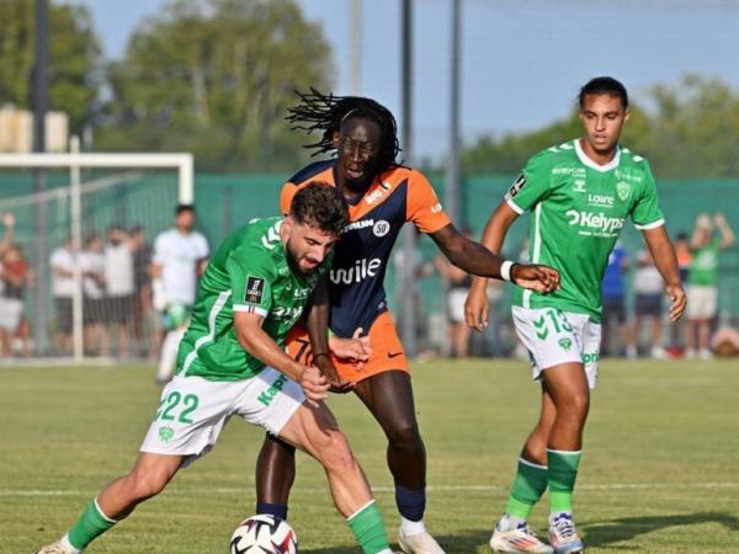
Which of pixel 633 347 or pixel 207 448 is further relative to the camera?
pixel 633 347

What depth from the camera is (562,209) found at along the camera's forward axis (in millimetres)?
9386

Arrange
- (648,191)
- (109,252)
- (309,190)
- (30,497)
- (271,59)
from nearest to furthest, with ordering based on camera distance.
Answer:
(309,190), (648,191), (30,497), (109,252), (271,59)

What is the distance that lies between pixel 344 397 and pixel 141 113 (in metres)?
21.0

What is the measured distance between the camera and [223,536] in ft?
32.1

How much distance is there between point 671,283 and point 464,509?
240cm

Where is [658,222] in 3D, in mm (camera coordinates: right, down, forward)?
(1529, -290, 9579)

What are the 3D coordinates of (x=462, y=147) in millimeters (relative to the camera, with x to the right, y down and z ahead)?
(1621, -2265, 31518)

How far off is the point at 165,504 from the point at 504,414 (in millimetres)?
8008

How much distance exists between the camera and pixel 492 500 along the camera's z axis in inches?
460

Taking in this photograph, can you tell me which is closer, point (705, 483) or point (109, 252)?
point (705, 483)

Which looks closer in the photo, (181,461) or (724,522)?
(181,461)

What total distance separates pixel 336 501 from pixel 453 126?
23305mm

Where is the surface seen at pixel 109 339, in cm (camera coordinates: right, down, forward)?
(-404, 96, 2798)

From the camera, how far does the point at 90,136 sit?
1257 inches

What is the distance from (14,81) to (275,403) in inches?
2294

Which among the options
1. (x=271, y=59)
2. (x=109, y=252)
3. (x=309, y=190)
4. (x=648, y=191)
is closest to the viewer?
(x=309, y=190)

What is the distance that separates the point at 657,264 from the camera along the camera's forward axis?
9.60m

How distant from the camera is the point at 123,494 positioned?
26.0 feet

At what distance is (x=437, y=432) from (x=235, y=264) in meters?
9.18

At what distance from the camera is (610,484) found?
12580 millimetres

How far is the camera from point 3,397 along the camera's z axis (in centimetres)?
2100

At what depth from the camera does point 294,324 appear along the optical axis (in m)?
8.49
